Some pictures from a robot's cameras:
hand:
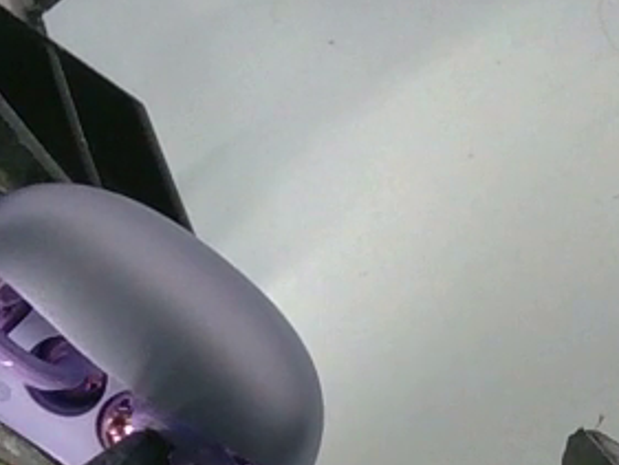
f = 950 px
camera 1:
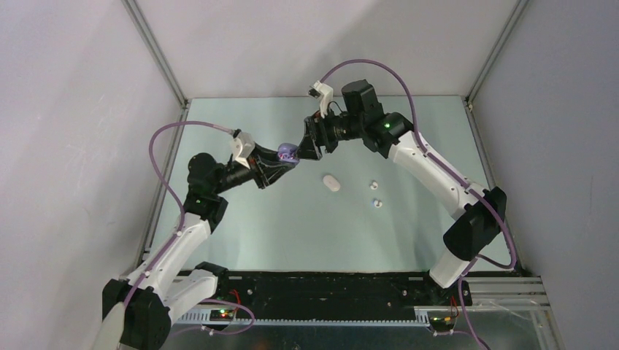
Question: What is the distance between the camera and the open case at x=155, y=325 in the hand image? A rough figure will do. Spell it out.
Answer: Thirteen centimetres

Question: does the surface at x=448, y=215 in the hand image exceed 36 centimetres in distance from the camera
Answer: Yes

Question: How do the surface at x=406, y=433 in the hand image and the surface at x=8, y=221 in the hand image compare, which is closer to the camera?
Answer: The surface at x=8, y=221 in the hand image

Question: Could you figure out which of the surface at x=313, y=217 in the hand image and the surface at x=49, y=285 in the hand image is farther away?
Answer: The surface at x=313, y=217 in the hand image

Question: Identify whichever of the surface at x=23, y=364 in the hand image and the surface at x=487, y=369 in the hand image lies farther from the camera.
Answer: The surface at x=487, y=369 in the hand image

